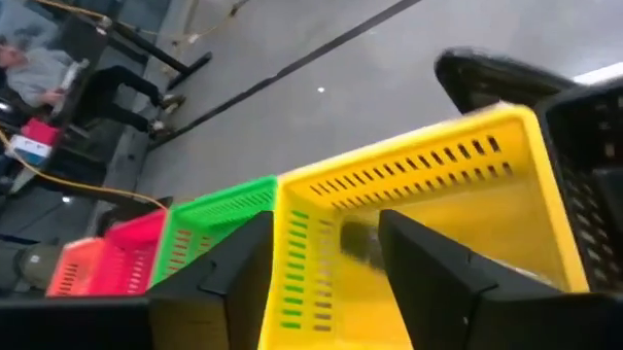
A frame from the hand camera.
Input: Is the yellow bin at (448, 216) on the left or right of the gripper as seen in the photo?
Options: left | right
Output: right
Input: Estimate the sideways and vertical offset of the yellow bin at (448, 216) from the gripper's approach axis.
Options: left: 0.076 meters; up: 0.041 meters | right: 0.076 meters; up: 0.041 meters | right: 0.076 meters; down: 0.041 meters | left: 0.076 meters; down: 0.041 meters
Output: right: 0.076 meters; down: 0.041 meters
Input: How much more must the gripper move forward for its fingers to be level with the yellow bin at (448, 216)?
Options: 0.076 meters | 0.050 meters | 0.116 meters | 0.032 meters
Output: 0.076 meters
